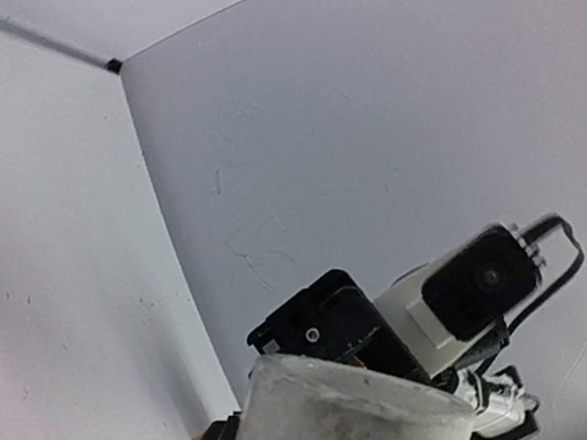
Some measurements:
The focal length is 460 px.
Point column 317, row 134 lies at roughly 0.769 meters from the camera.
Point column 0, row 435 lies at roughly 0.333 meters from the camera.
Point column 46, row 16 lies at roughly 0.579 meters from the camera.
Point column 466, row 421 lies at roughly 0.072 meters from the camera.
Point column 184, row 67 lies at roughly 0.810 meters from the camera.
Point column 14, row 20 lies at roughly 0.543 meters from the camera.
